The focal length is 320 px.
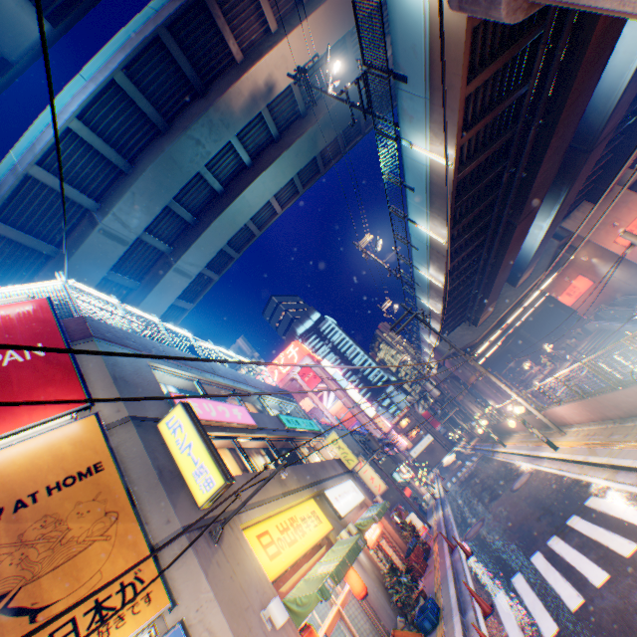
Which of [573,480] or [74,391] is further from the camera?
[573,480]

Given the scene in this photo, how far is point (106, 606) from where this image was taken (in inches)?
208

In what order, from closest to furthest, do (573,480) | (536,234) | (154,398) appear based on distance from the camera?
(154,398) < (573,480) < (536,234)

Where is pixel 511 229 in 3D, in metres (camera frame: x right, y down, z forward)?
(10.25, -4.74, 16.95)

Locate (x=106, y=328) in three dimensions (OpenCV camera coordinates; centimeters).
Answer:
(-678, 33, 1020)

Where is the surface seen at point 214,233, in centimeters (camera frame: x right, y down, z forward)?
(-758, -620, 2320)

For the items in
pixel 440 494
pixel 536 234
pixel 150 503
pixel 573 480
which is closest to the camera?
pixel 150 503

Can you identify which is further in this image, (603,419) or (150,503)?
(603,419)

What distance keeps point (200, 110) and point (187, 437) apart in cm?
1809

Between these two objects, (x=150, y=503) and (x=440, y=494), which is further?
(x=440, y=494)

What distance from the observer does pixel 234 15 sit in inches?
681

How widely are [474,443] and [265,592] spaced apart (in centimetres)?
4085

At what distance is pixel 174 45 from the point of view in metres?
16.2

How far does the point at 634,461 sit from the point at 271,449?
41.2ft

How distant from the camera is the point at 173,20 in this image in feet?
51.4

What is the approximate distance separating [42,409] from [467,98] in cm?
1446

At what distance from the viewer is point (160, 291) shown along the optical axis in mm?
23391

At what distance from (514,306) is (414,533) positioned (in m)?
24.2

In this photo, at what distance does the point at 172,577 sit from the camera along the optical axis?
5930 mm

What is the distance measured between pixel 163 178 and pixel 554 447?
24.2 metres

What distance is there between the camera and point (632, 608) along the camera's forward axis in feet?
17.5

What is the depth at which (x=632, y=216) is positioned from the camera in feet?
97.6

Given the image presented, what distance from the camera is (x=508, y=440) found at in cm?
2423
